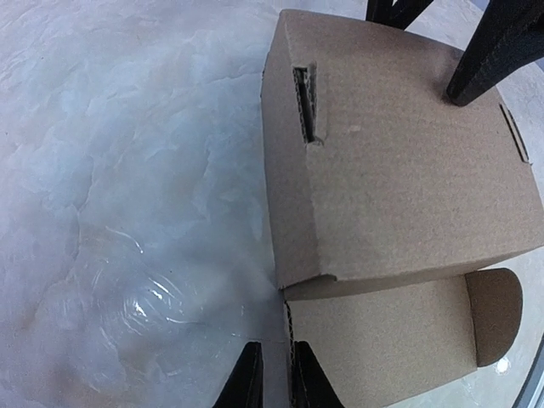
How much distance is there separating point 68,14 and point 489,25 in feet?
0.875

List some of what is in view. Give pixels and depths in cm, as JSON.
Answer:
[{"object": "paper box", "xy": [399, 170], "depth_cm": 8.2}]

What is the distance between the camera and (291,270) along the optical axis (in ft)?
0.320

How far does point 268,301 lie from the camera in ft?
0.409

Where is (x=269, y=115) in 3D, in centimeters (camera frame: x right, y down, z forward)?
(-0.1, -4.0, 13.1)

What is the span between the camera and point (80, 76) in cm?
14.7

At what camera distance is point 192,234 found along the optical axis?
0.423ft

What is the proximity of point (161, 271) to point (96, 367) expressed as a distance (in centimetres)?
5.5

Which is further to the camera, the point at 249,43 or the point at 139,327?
the point at 249,43

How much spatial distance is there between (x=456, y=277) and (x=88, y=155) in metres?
0.204

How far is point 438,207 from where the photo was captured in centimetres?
8.0

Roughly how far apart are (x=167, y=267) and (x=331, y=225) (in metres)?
0.081

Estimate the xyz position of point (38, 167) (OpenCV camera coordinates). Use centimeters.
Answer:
(-12.4, -1.9, 12.5)

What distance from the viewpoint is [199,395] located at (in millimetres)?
106

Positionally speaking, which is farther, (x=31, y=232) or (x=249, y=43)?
(x=249, y=43)

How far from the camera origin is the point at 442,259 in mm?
75

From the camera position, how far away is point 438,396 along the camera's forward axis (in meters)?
0.119

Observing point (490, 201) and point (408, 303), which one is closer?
point (490, 201)
